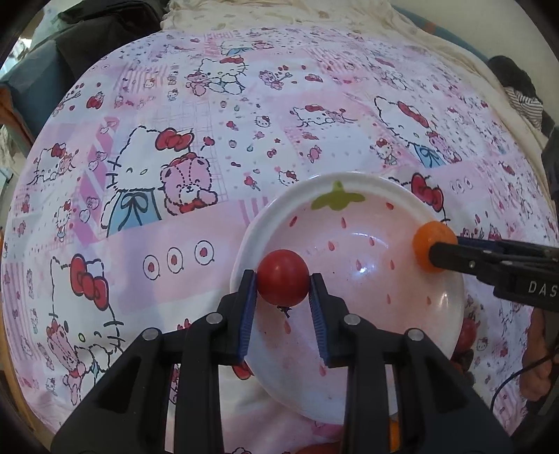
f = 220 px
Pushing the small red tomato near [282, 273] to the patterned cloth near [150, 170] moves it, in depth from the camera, farther
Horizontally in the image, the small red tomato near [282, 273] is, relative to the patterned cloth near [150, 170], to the right.
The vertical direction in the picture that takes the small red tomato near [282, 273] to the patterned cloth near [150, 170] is up.
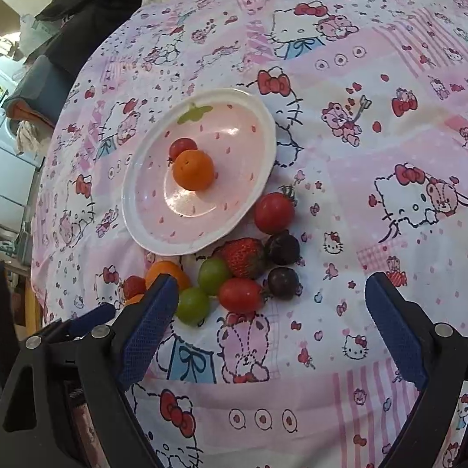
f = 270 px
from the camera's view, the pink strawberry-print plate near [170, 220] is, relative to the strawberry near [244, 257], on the left.
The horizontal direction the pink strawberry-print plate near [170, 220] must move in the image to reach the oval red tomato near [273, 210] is right.
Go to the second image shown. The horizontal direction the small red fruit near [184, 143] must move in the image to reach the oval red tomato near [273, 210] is right.
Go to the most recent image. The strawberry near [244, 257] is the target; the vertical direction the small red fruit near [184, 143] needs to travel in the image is down.
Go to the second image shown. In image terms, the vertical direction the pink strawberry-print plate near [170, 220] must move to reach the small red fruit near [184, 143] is up.
